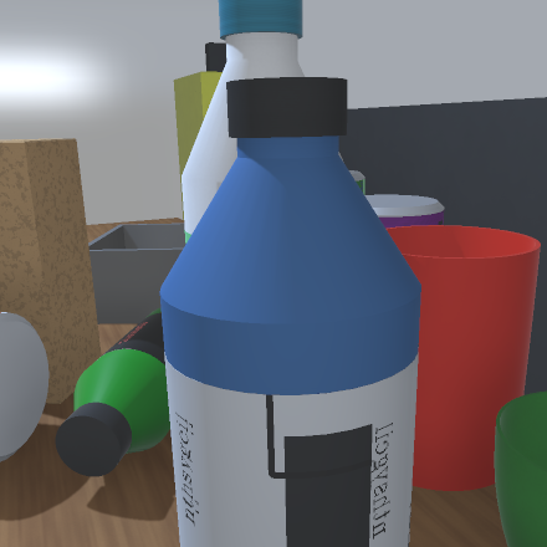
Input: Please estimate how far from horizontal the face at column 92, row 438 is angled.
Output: 90°
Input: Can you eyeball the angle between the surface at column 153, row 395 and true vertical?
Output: 24°
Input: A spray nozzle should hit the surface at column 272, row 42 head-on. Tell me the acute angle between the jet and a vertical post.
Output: 90°
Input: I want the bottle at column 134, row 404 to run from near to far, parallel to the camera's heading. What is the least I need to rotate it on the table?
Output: 9°
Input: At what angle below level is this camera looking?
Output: 14°
